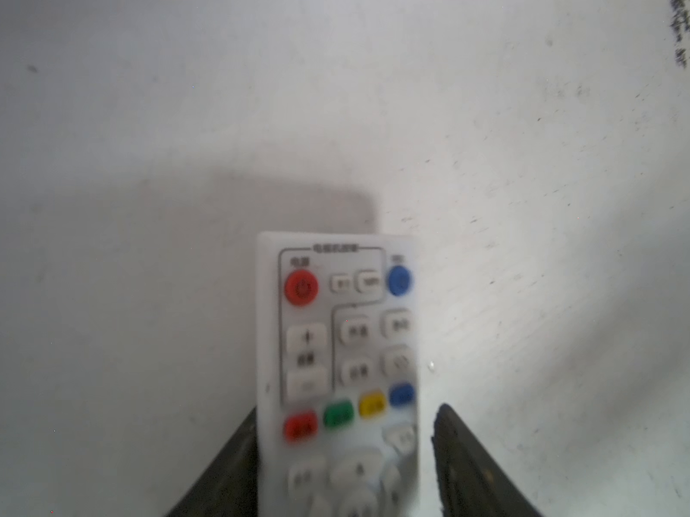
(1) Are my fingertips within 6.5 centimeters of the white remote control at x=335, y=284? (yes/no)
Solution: yes
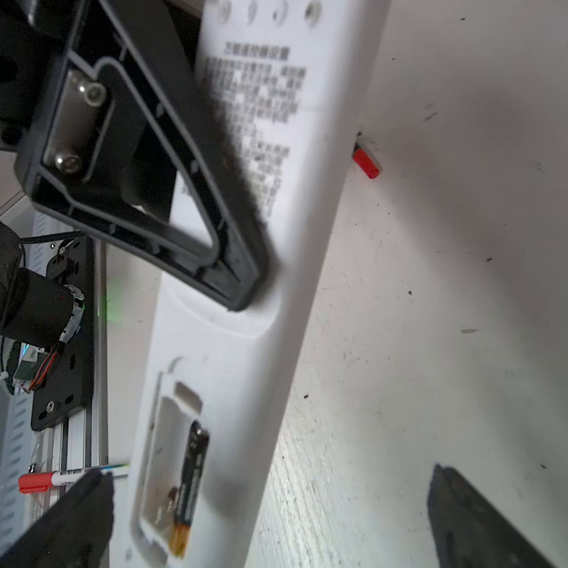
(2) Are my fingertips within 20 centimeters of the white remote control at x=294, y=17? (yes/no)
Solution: yes
